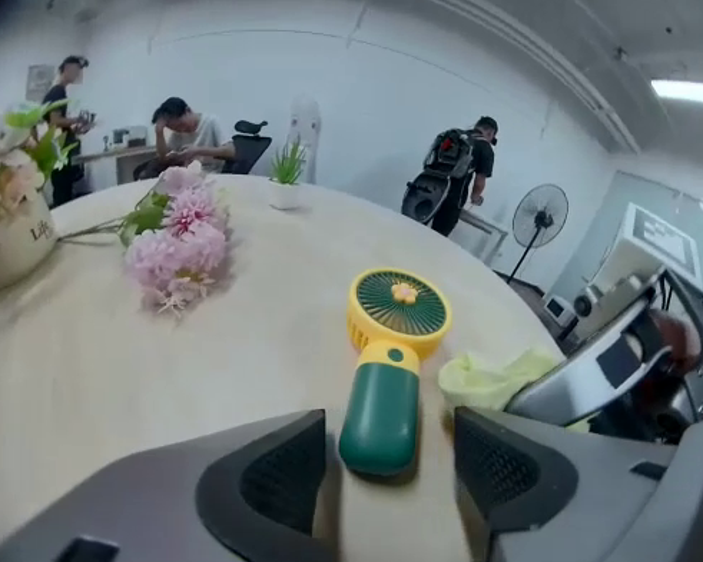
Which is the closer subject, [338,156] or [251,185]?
[251,185]

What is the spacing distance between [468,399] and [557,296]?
12.318 ft

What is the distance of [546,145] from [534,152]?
0.229 metres

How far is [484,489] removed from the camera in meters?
0.047

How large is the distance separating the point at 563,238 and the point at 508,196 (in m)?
1.275

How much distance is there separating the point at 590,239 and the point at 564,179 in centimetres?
106.2

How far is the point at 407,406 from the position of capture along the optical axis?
0.090 m

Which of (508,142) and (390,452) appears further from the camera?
(508,142)

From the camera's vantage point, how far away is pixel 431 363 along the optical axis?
16.0cm

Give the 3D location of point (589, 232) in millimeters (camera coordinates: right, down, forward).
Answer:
(3673, -934, 2218)

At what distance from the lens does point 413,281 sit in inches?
6.61

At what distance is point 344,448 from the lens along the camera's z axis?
8.0 cm

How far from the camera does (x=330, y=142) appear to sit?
229.8cm

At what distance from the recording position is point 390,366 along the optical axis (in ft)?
0.359

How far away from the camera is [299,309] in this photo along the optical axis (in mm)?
183

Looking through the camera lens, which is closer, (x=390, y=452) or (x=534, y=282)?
(x=390, y=452)

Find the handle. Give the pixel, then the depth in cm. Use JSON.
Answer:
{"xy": [498, 376], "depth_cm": 9.2}

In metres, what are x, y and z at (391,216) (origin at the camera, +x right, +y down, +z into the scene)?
(0.103, -0.173, 0.566)
